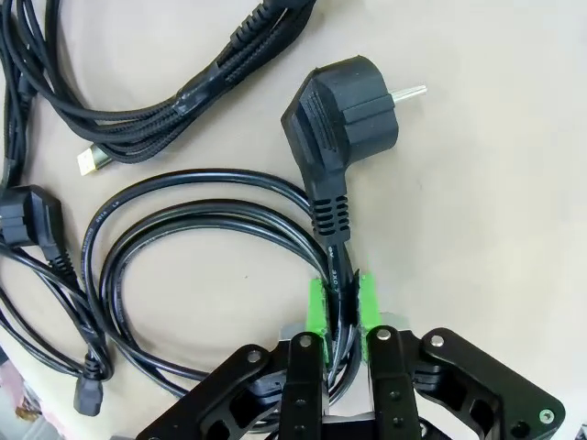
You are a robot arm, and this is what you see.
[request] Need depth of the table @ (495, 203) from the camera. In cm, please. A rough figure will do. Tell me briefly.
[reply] The distance between the lens and the table @ (495, 203) is 14cm.
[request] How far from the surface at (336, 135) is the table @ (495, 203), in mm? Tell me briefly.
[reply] Measured point to point, the table @ (495, 203) and the surface at (336, 135) are 90mm apart.
